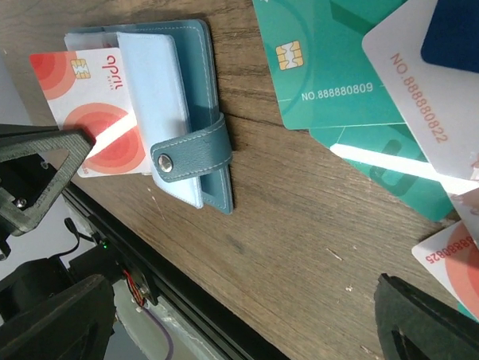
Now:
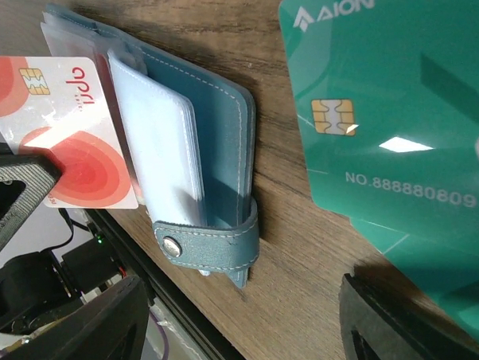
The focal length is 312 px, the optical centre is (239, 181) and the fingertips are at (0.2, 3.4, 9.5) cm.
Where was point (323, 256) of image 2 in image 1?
[296, 174]
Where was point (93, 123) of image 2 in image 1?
[119, 97]
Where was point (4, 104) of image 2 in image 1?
[57, 89]
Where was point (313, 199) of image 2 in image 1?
[284, 124]
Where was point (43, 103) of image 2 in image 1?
[85, 84]
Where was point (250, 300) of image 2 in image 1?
[246, 249]
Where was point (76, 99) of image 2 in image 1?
[108, 80]
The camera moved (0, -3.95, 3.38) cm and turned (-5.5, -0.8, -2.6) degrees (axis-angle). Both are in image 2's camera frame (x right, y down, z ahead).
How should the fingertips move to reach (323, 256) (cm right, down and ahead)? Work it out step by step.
Same point in image 1: (296, 174)
Lens distortion: small
Without the rotation = (296, 174) rotated by (5.5, 0.8, 2.6) degrees = (302, 147)
Shift in y = 147 - 256 = -109 px
Pixels from centre = 147 - 181 = -34 px
Depth = (focal length * move down - pixels from centre * move ahead) / shift = (312 * (-3.95) - (-34) * 3.38) / (-109) = (-1232.4 - (-114.92)) / (-109) = -1117.48 / (-109) = 10.3 cm
Right of the camera = (x - centre x) * depth / focal length = (323 - 239) * 10.3 / 312 = 2.8 cm
Down from the camera = (y - centre y) * depth / focal length = (256 - 181) * 10.3 / 312 = 2.5 cm
Offset = (right, down, depth) - fingertips = (2.8, 2.5, 10.3) - (0.2, 3.4, 9.5) = (2.6, -0.9, 0.8) cm
If I closed now, would that point be between the fingertips? maybe
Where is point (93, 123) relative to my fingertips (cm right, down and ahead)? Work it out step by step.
Same point in image 1: (119, 97)
Lens distortion: small
Without the rotation = (119, 97) rotated by (5.5, 0.8, 2.6) degrees = (125, 59)
Shift in y = 59 - 123 = -64 px
Pixels from centre = 59 - 181 = -122 px
Depth = (focal length * move down - pixels from centre * move ahead) / shift = (312 * (-3.95) - (-122) * 3.38) / (-64) = (-1232.4 - (-412.36)) / (-64) = -820.04 / (-64) = 12.8 cm
Right of the camera = (x - centre x) * depth / focal length = (93 - 239) * 12.8 / 312 = -6.0 cm
Down from the camera = (y - centre y) * depth / focal length = (123 - 181) * 12.8 / 312 = -2.4 cm
Offset = (right, down, depth) - fingertips = (-6.0, -2.4, 12.8) - (0.2, 3.4, 9.5) = (-6.2, -5.8, 3.3) cm
If I closed now, would that point be between the fingertips? no
